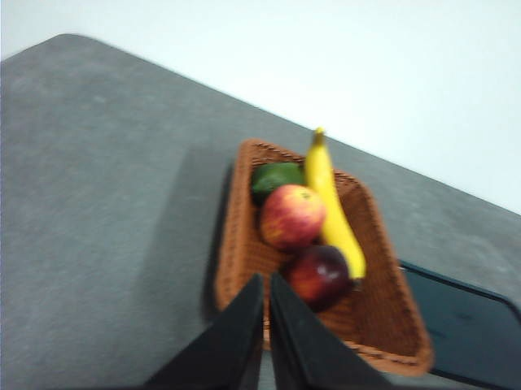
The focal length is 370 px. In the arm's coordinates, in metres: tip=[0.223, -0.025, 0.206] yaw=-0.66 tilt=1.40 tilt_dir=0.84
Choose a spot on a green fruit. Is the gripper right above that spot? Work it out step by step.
Green fruit: at (276, 179)
Going straight down, the gripper lands: below the picture
Offset right in the picture: about 0.058 m
Offset up in the picture: about 0.294 m
Picture right, in the arm's axes = (cos(yaw), sin(yaw)) = (cos(-0.66), sin(-0.66)) = (0.790, -0.613)
Picture up, in the arm's axes = (-sin(yaw), cos(yaw)) = (0.613, 0.790)
Move = offset right * picture right + offset up * picture up = 0.058 * (0.790, -0.613) + 0.294 * (0.613, 0.790) = (0.226, 0.197) m
New position = tip + move = (0.223, -0.025) + (0.226, 0.197) = (0.449, 0.172) m
Distance to move = sqrt(0.226^2 + 0.197^2) = 0.300 m
Lined up (within 0.02 m)? 0.300 >= 0.02, so no
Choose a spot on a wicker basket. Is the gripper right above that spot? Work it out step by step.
Wicker basket: at (237, 244)
Going straight down, the gripper lands: below the picture
Offset right in the picture: about 0.019 m
Offset up in the picture: about 0.158 m
Picture right, in the arm's axes = (cos(yaw), sin(yaw)) = (cos(-0.66), sin(-0.66)) = (0.790, -0.613)
Picture up, in the arm's axes = (-sin(yaw), cos(yaw)) = (0.613, 0.790)
Move = offset right * picture right + offset up * picture up = 0.019 * (0.790, -0.613) + 0.158 * (0.613, 0.790) = (0.112, 0.113) m
New position = tip + move = (0.223, -0.025) + (0.112, 0.113) = (0.335, 0.088) m
Distance to move = sqrt(0.112^2 + 0.113^2) = 0.159 m
Lined up (within 0.02 m)? 0.159 >= 0.02, so no
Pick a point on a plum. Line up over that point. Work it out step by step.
Plum: at (319, 277)
Going straight down, the gripper lands: below the picture
Offset right in the picture: about 0.099 m
Offset up in the picture: about 0.155 m
Picture right, in the arm's axes = (cos(yaw), sin(yaw)) = (cos(-0.66), sin(-0.66)) = (0.790, -0.613)
Picture up, in the arm's axes = (-sin(yaw), cos(yaw)) = (0.613, 0.790)
Move = offset right * picture right + offset up * picture up = 0.099 * (0.790, -0.613) + 0.155 * (0.613, 0.790) = (0.173, 0.062) m
New position = tip + move = (0.223, -0.025) + (0.173, 0.062) = (0.396, 0.037) m
Distance to move = sqrt(0.173^2 + 0.062^2) = 0.184 m
Lined up before the move (within 0.02 m)? 0.184 >= 0.02, so no
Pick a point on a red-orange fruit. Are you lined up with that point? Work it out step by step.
Red-orange fruit: at (292, 214)
Going straight down, the gripper lands: below the picture
Offset right in the picture: about 0.072 m
Offset up in the picture: about 0.223 m
Picture right, in the arm's axes = (cos(yaw), sin(yaw)) = (cos(-0.66), sin(-0.66)) = (0.790, -0.613)
Picture up, in the arm's axes = (-sin(yaw), cos(yaw)) = (0.613, 0.790)
Move = offset right * picture right + offset up * picture up = 0.072 * (0.790, -0.613) + 0.223 * (0.613, 0.790) = (0.194, 0.132) m
New position = tip + move = (0.223, -0.025) + (0.194, 0.132) = (0.417, 0.107) m
Distance to move = sqrt(0.194^2 + 0.132^2) = 0.235 m
Lined up (within 0.02 m)? 0.235 >= 0.02, so no
